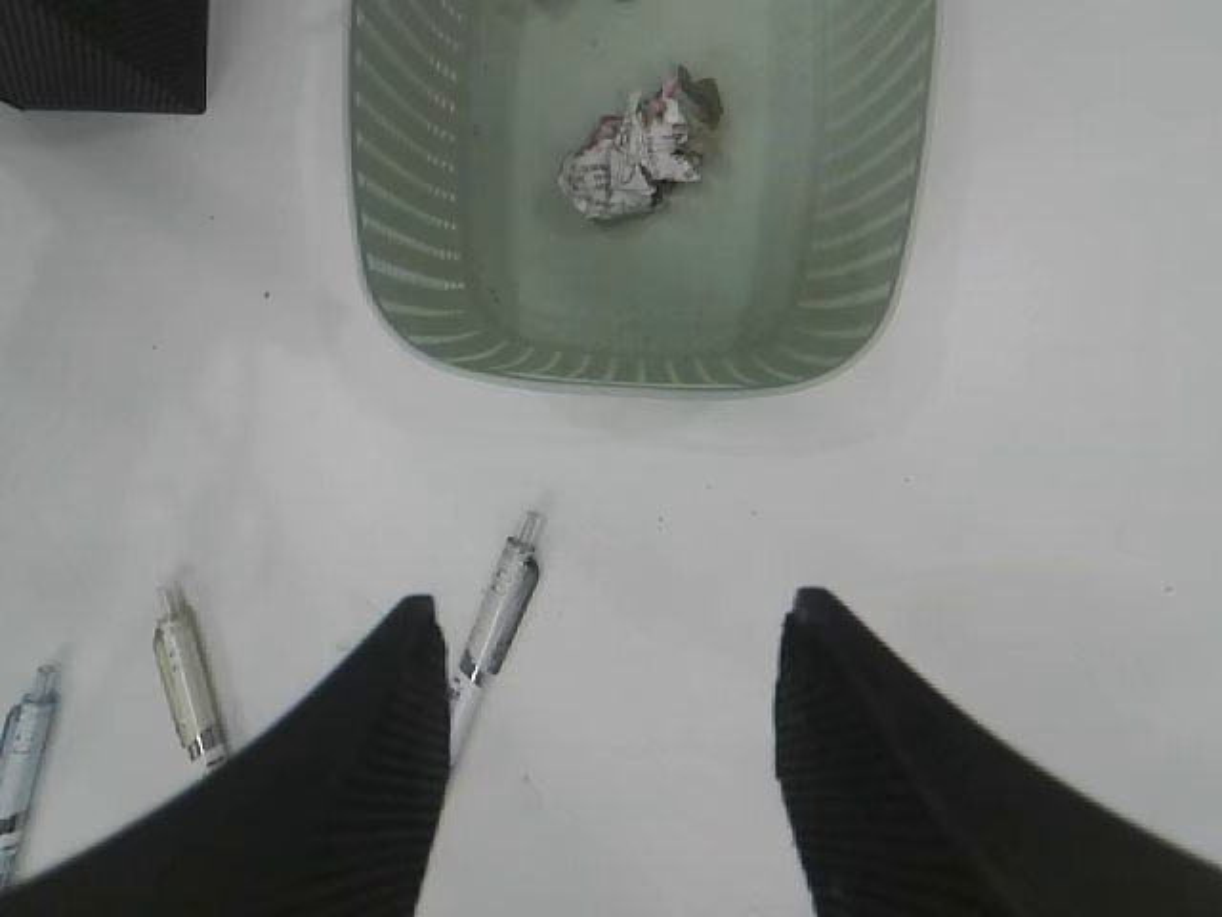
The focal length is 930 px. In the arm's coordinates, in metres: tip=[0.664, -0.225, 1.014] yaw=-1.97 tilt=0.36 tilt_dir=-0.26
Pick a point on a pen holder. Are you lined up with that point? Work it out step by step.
Pen holder: at (73, 56)
Going straight down, the gripper lands at: (626, 448)
Offset right in the image ≈ -0.167 m
Offset up in the image ≈ 0.125 m
Image right, in the arm's axes = (cos(yaw), sin(yaw)) = (cos(-1.97), sin(-1.97)) = (-0.389, -0.921)
Image up, in the arm's axes = (-sin(yaw), cos(yaw)) = (0.921, -0.389)
Move = offset right * image right + offset up * image up = -0.167 * (-0.389, -0.921) + 0.125 * (0.921, -0.389) = (0.180, 0.105) m
Goal = tip + move = (0.664, -0.225) + (0.180, 0.105) = (0.844, -0.120) m
Length of the move = sqrt(0.180^2 + 0.105^2) = 0.208 m
Lined up (within 0.02 m)? 0.208 >= 0.02, so no
